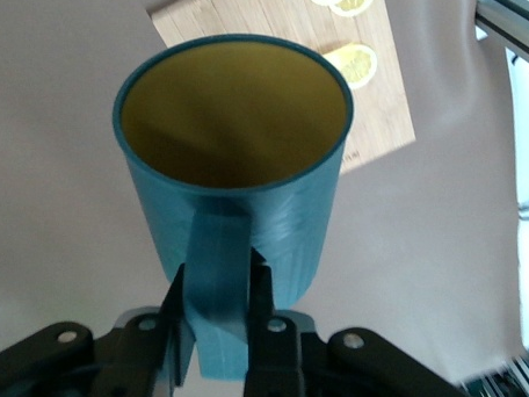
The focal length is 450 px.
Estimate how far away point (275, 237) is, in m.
0.146
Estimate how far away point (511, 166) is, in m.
0.752
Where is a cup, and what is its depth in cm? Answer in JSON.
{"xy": [231, 123], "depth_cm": 20.7}
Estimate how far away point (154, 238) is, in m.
0.165
